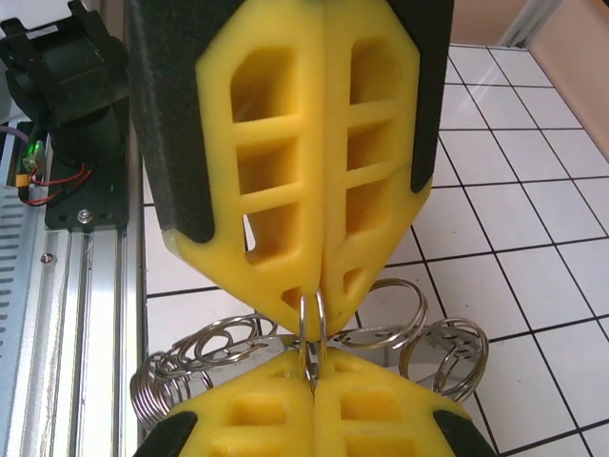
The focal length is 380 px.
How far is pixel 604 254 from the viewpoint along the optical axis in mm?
501

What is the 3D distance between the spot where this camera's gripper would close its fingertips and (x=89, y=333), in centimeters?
29.7

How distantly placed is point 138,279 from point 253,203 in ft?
1.08

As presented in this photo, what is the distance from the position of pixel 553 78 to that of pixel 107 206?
800 millimetres

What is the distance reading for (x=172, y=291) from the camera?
351 mm

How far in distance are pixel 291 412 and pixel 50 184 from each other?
39.4cm

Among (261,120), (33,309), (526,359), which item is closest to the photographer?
(261,120)

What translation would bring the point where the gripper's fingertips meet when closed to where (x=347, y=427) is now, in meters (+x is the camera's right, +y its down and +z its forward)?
(0.005, -0.004, -0.034)

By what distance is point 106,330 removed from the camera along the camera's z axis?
32.3 centimetres

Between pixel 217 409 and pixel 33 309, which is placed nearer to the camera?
pixel 217 409

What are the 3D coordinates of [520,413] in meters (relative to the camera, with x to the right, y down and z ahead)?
(0.214, 0.180, 0.369)

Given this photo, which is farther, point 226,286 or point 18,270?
point 18,270

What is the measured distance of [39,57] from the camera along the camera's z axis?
27.2 cm

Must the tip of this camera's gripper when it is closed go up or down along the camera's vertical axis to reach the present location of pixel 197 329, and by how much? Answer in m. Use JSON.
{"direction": "down", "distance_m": 0.054}

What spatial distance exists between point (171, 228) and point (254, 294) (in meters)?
0.02

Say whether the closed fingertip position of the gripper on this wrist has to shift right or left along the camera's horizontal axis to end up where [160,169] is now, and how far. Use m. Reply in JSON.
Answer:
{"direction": "left", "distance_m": 0.023}

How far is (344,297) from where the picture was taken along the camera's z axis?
3.07 inches

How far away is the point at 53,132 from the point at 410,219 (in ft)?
1.23

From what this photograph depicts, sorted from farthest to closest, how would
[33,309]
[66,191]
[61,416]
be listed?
[66,191]
[33,309]
[61,416]

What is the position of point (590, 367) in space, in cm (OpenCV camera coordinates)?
(31.7, 15.0, 41.2)

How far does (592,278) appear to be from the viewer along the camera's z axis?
476mm

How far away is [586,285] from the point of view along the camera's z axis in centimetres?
46.8

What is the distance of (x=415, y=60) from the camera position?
65 mm

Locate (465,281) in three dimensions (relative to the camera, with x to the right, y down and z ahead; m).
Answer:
(0.186, 0.056, 0.431)

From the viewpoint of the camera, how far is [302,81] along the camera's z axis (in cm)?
5.7

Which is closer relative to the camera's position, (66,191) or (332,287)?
(332,287)

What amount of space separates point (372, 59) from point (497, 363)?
41.2 cm
